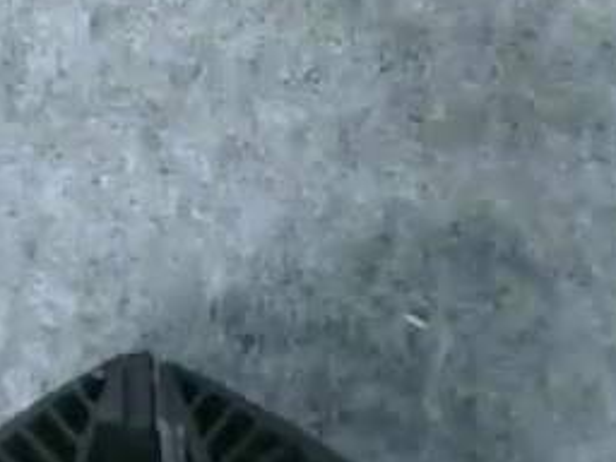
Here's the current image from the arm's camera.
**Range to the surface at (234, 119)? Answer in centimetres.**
18.2cm

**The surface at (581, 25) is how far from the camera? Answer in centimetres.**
19.1cm

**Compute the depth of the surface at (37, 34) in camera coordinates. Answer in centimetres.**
18.2cm

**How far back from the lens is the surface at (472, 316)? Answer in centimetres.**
17.9cm

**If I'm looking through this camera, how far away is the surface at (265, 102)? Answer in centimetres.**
18.3cm

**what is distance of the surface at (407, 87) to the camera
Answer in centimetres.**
18.6cm

